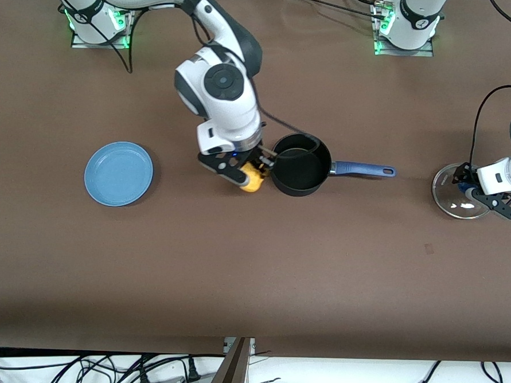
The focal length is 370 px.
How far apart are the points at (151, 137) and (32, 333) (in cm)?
61.3
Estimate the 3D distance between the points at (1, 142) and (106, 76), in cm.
37.6
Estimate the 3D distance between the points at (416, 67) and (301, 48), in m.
0.382
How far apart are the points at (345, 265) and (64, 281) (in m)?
0.765
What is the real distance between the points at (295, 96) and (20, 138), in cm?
86.2
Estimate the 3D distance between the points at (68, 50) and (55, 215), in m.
0.568
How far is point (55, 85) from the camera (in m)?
1.208
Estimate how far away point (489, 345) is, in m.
0.963
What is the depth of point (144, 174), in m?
1.106
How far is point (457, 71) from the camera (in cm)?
122.4
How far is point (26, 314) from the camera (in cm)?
98.3
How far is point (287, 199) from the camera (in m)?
1.087
